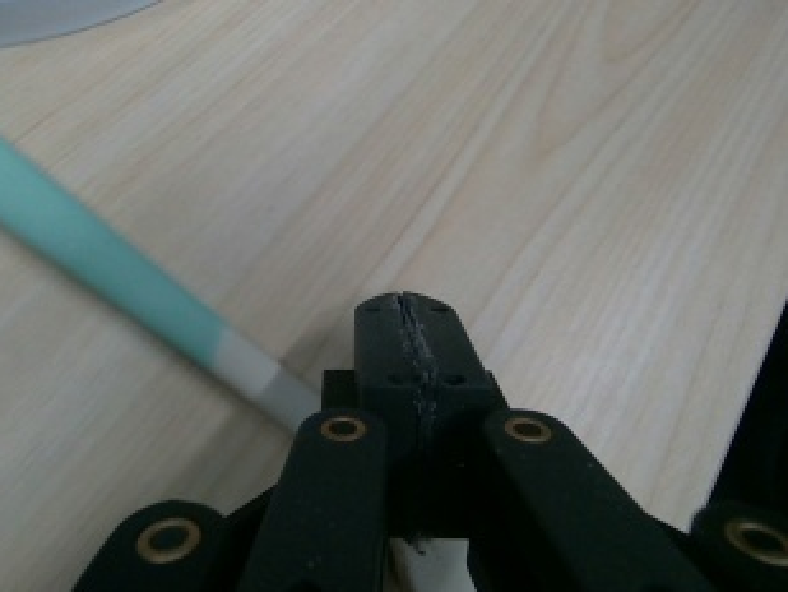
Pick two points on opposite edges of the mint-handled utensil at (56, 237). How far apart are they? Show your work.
Real size ≈ 1.3 cm
Opposite edges: (43, 256), (80, 204)
Size in pixels = √((80 - 43)² + (256 - 204)²) = 64 px
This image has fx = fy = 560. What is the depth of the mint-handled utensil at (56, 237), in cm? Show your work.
Depth = focal length × real size / size in pixels = 560 × 1.3 / 64 = 11.4 cm
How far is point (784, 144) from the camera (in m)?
0.15
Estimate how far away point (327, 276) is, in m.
0.12
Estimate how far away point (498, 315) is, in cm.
12.1
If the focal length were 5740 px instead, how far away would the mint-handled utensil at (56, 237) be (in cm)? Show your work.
Depth = focal length × real size / size in pixels = 5740 × 1.3 / 64 = 116.6 cm
